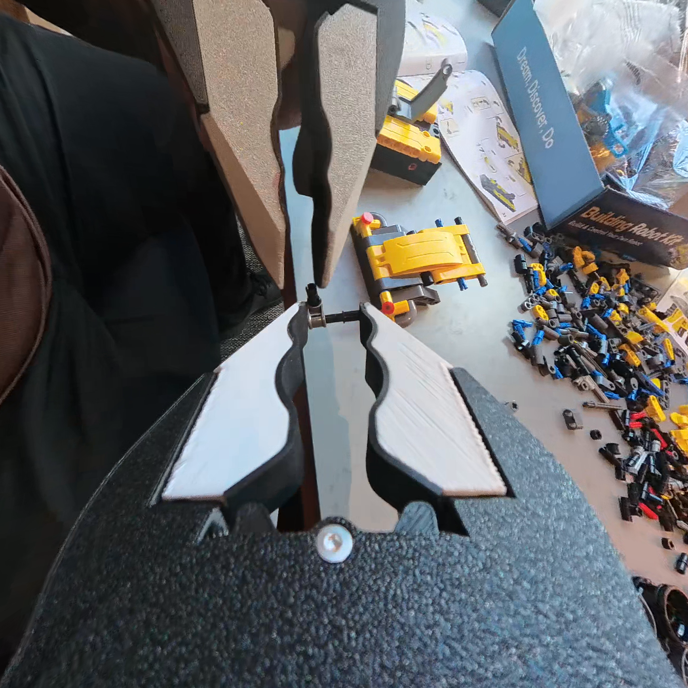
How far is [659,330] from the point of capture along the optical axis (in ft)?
1.099

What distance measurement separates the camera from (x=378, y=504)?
0.569 feet

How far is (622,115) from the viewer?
0.344 metres

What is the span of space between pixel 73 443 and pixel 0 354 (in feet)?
0.230

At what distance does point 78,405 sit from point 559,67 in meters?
0.520

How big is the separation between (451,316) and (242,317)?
2.084 feet

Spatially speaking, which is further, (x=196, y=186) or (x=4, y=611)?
(x=196, y=186)

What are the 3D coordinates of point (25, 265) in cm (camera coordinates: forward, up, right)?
(21.5, 5.4, -22.1)

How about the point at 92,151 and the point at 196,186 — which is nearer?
the point at 92,151

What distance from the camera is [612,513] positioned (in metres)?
0.234

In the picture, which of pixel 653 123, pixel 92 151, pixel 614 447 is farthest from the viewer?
pixel 653 123

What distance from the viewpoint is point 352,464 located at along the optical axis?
0.175 m

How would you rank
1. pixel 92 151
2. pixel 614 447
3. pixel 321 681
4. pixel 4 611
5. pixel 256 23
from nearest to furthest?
pixel 321 681, pixel 256 23, pixel 4 611, pixel 614 447, pixel 92 151

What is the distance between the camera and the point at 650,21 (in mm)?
292

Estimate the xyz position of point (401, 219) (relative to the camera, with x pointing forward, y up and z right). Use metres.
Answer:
(0.254, 0.099, 0.046)

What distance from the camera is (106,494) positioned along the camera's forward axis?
0.062 metres

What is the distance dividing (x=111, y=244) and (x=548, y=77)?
0.499m

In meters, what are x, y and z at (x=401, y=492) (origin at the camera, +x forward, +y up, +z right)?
(0.071, -0.032, 0.012)

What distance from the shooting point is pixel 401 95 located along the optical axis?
25.2cm

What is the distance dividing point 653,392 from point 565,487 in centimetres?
32.3

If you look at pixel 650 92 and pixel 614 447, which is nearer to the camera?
pixel 614 447

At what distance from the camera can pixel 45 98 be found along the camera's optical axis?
0.917 feet

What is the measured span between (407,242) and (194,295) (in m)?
0.300
